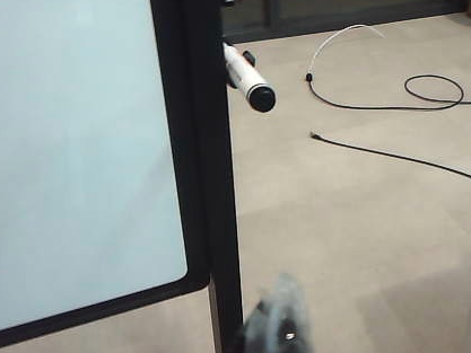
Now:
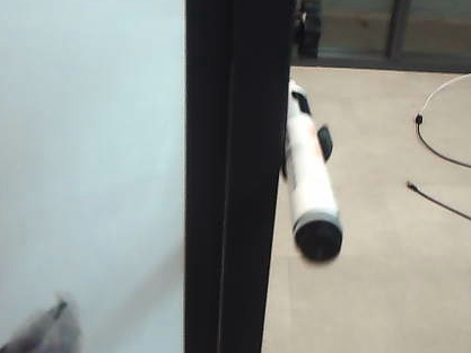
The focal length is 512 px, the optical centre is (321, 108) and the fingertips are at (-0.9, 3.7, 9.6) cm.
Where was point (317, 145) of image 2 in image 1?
[245, 60]
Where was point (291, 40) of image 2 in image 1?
out of view
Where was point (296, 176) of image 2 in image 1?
[239, 74]
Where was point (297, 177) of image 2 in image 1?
[240, 74]
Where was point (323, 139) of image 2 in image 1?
[247, 57]
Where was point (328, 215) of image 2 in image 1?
[265, 84]
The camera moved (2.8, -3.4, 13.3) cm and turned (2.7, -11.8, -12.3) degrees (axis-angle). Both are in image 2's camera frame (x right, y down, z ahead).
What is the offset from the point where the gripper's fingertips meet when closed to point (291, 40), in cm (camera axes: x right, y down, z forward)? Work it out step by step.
Same point in image 1: out of view, so can't triangulate
Depth ~ 17.3 cm
Right of the camera = (x - centre x) * depth / focal length = (291 - 321) * 17.3 / 512 = -1.0 cm
Down from the camera = (y - centre y) * depth / focal length = (40 - 108) * 17.3 / 512 = -2.3 cm
Offset = (right, down, depth) - fingertips = (-1.0, -2.3, 17.3) - (-0.9, 3.7, 9.6) = (-0.1, -6.0, 7.7) cm
Between the fingers? no
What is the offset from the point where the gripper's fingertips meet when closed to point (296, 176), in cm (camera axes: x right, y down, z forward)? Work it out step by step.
Same point in image 1: (239, 74)
Lens distortion: small
Without the rotation = (239, 74) rotated by (-2.7, 11.8, 12.3) degrees = (351, 93)
Disparity in y = 93 - 176 = -83 px
Pixels from centre = 93 - 108 = -15 px
Depth = (focal length * move down - pixels from centre * move ahead) / disparity = (512 * (-3.4) - (-15) * 13.3) / (-83) = (-1740.8 - (-199.5)) / (-83) = -1541.3 / (-83) = 18.6 cm
Right of the camera = (x - centre x) * depth / focal length = (296 - 321) * 18.6 / 512 = -0.9 cm
Down from the camera = (y - centre y) * depth / focal length = (176 - 108) * 18.6 / 512 = 2.5 cm
Offset = (right, down, depth) - fingertips = (-0.9, 2.5, 18.6) - (-0.9, 3.7, 9.6) = (0.0, -1.2, 9.0) cm
Between the fingers? no
